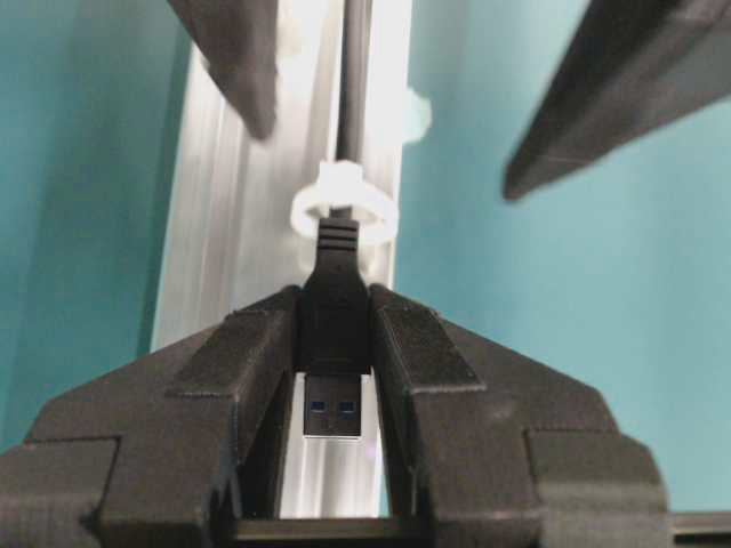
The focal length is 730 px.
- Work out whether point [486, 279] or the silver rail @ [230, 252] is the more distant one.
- Point [486, 279].
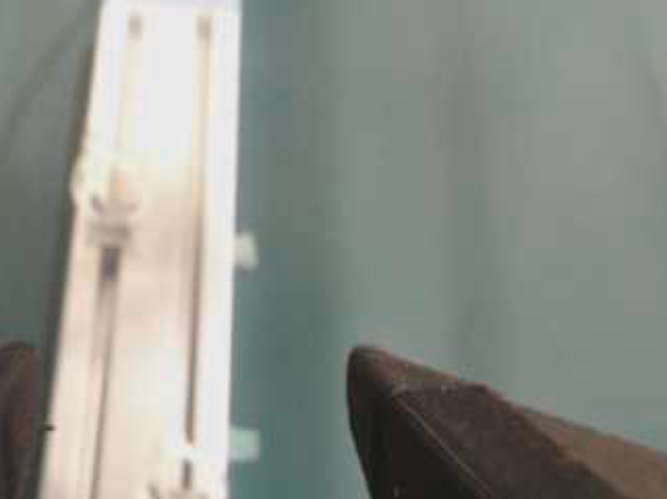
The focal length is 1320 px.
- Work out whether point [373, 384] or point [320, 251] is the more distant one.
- Point [320, 251].
